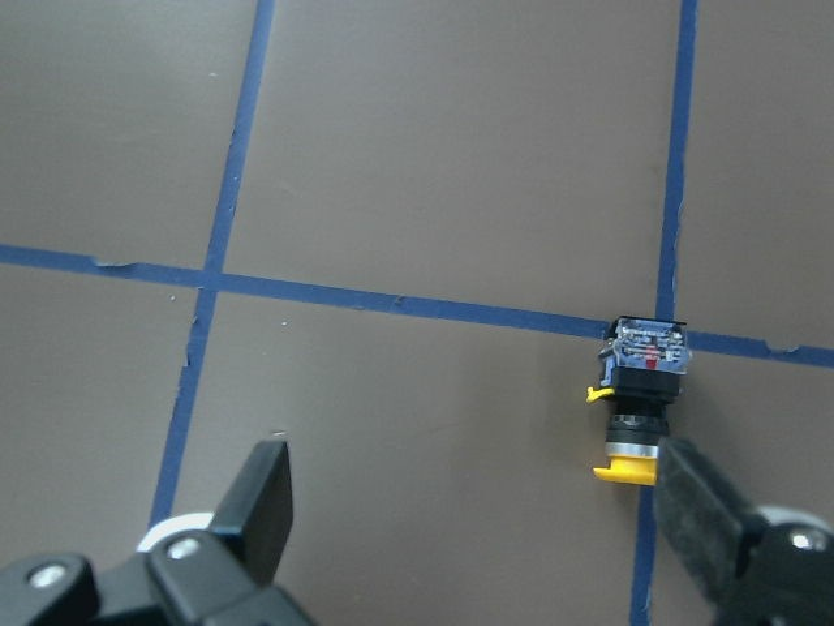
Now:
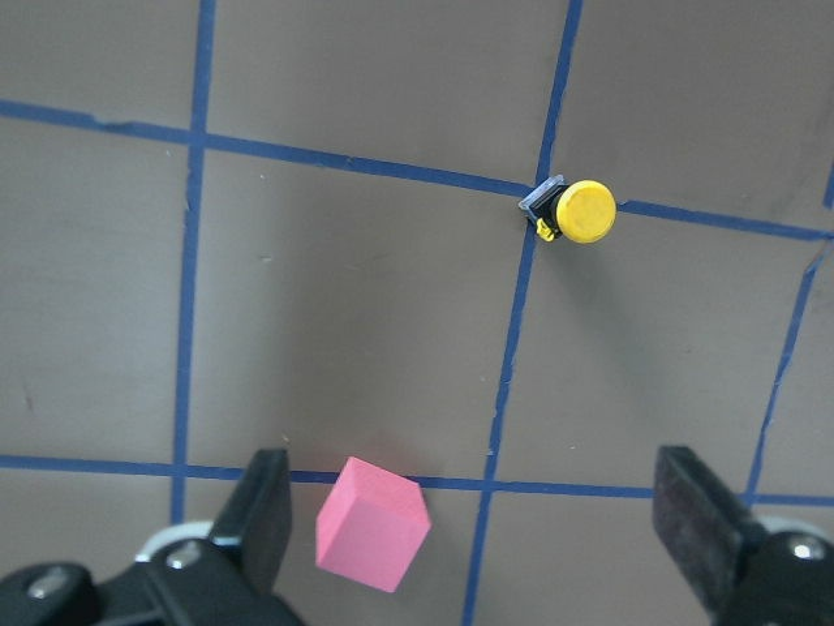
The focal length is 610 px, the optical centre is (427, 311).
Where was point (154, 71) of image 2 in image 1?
[170, 205]
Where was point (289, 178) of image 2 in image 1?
[319, 324]
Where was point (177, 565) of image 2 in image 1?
on the gripper
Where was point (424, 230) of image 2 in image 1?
[498, 391]
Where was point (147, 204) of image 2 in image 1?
[140, 360]
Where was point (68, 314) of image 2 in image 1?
[16, 509]
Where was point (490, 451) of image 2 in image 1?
out of view
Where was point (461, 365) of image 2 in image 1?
[567, 604]
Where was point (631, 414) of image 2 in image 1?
out of view
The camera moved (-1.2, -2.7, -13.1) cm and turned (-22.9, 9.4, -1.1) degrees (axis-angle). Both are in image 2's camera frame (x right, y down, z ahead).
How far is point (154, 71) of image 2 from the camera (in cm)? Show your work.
In image 1: (170, 205)
Lens distortion: small
Corrected for the turn = (170, 205) rotated by (22.9, -9.4, 1.1) degrees = (-17, -118)
Shift in y = -118 − 71 = -189 px
Pixels from centre = -118 − 311 = -429 px
Depth = (focal length × move down − pixels from centre × move ahead) ÷ shift = (610 × (-2.7) − (-429) × (-13.1)) ÷ (-189) = (-1647 − 5619.9) ÷ (-189) = -7266.9 ÷ (-189) = 38.4 cm
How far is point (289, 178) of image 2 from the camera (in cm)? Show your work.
In image 1: (319, 324)
Lens distortion: small
Corrected for the turn = (319, 324) rotated by (22.9, -9.4, 1.1) degrees = (200, 59)
Shift in y = 59 − 178 = -119 px
Pixels from centre = 59 − 311 = -252 px
Depth = (focal length × move down − pixels from centre × move ahead) ÷ shift = (610 × (-2.7) − (-252) × (-13.1)) ÷ (-119) = (-1647 − 3301.2) ÷ (-119) = -4948.2 ÷ (-119) = 41.6 cm
